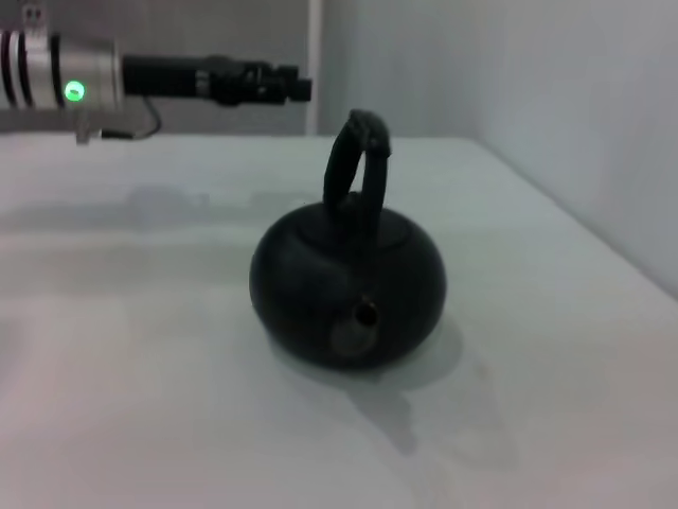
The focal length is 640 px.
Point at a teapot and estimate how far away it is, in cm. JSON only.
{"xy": [350, 280], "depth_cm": 36.8}
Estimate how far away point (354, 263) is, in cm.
37.2
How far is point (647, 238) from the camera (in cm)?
55.5
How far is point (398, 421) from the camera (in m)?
0.377
